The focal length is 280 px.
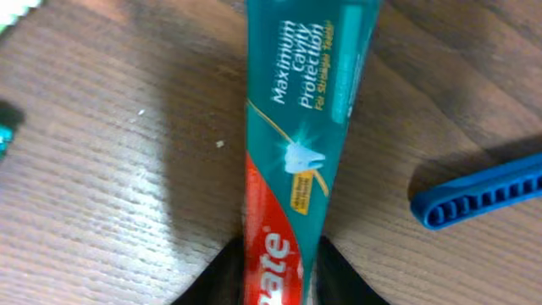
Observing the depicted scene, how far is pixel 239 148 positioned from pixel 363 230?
2.10 inches

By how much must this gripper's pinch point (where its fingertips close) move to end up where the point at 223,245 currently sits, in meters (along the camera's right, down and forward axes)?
(-0.016, -0.002, 0.001)

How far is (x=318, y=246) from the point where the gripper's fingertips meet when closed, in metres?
0.019

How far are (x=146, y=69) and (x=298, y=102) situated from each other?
0.044 meters

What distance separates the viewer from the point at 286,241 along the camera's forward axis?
7.4 cm

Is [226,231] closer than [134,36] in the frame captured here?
No

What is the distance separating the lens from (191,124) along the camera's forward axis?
82 millimetres

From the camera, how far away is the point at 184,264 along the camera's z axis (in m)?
0.097

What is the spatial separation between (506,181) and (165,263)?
0.384 feet

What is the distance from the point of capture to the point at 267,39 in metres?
0.063

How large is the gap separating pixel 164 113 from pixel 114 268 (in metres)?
0.060

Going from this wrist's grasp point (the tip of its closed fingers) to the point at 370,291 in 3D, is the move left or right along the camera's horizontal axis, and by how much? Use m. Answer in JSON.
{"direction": "right", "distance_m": 0.022}

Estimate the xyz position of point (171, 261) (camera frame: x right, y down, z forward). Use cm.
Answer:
(-3.6, 3.8, 9.6)

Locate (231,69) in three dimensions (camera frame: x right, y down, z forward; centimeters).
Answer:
(-1.2, -2.4, 7.8)

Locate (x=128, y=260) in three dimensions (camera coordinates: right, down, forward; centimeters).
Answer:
(-5.0, 3.7, 9.5)

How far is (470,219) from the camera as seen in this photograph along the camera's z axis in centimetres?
10.0

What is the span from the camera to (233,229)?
9.4 centimetres

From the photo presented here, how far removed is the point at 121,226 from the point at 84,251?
0.055 feet

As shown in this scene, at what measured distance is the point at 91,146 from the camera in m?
0.082

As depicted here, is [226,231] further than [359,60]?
Yes

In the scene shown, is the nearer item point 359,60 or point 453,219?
point 359,60

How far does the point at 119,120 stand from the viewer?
3.15 inches

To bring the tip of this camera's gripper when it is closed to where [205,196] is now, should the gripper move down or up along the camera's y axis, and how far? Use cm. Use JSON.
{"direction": "up", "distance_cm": 1.9}

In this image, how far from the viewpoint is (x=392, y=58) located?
8.0 cm

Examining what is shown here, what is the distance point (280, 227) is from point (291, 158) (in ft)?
0.064
